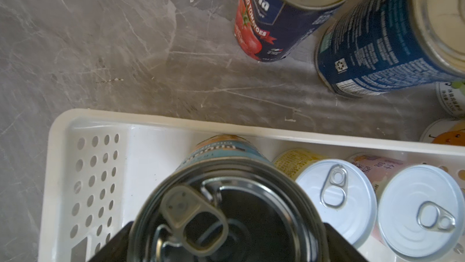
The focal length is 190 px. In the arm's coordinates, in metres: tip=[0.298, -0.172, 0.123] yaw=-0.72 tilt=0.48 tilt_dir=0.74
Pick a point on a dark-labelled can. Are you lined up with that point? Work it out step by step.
Dark-labelled can: pixel (421, 34)
Spot straight below the gripper: (224, 233)
Error right in the picture ≈ 0.113 m
Error up in the picture ≈ 0.097 m
Picture right, in the arm's axes = (cos(yaw), sin(yaw)) = (cos(-0.72), sin(-0.72)) = (0.752, -0.659)
Picture up, in the arm's axes = (-sin(yaw), cos(yaw)) = (0.659, 0.752)
Move = error right × picture right + error up × picture up = 0.113 × (0.752, -0.659) + 0.097 × (0.659, 0.752) = (0.149, -0.002) m
Goal = tip + move = (0.298, -0.172) + (0.149, -0.002) = (0.447, -0.174) m
Length of the move = √(0.149² + (-0.002)²) = 0.149 m
Lined up (within 0.02 m)? 0.149 ≥ 0.02, so no
